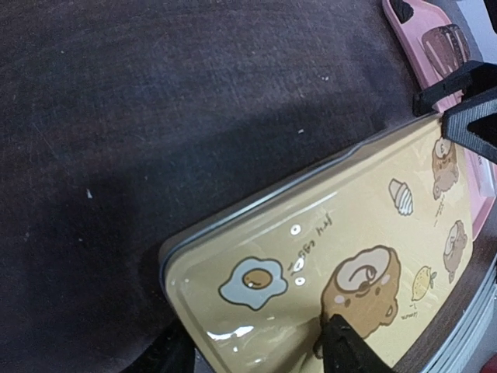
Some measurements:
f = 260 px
What is the two-direction offset between the gripper axis and the pink tray at x=429, y=17? (Unit: inches) Tell me briefly.

Needs 9.6 inches right and 8.3 inches up to point at the pink tray at x=429, y=17.

I need the approach-axis distance from the fingertips to the pink tray at x=429, y=17. (Unit: inches) Tell me briefly.

10.9 inches forward.

